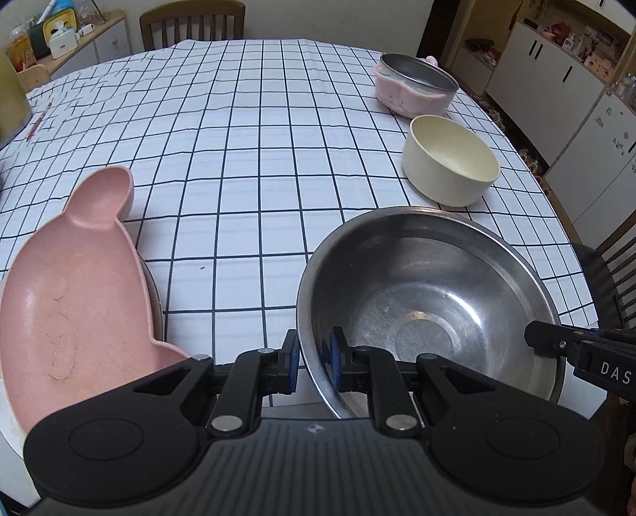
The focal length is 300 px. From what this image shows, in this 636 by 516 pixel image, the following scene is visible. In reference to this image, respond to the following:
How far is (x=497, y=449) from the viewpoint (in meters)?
0.044

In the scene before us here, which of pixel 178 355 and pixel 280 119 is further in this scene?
pixel 280 119

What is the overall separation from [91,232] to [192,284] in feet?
0.322

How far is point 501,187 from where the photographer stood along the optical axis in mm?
339

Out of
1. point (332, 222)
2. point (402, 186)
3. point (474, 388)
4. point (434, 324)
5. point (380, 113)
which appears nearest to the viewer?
point (474, 388)

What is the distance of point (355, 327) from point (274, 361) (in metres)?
0.094

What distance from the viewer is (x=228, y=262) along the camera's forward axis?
23.4cm

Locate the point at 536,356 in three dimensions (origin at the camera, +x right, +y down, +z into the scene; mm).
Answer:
(153, 63, 156)

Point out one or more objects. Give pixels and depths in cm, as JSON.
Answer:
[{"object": "steel bowl", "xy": [429, 314], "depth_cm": 20.4}]

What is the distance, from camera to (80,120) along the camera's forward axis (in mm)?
319

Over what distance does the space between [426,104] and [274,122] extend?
0.198m

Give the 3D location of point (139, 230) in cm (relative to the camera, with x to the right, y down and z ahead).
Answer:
(-16.0, -3.1, 23.8)

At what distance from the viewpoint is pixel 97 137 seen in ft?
0.978

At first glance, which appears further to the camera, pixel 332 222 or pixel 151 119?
pixel 151 119

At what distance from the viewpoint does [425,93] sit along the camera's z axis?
0.314 metres

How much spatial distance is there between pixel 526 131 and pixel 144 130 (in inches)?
93.21

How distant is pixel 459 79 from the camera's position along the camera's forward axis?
2216 mm

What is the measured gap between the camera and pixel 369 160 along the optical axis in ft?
1.048
